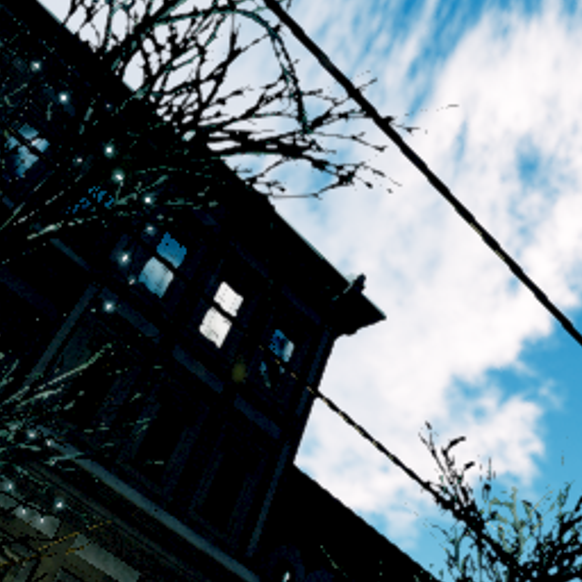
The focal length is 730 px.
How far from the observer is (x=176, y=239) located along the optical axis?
1473cm

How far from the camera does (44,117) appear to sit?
13.7m

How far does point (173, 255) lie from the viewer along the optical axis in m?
14.6

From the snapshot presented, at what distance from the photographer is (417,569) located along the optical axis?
53.8ft

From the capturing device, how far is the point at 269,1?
211 centimetres

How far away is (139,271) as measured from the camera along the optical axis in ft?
45.4
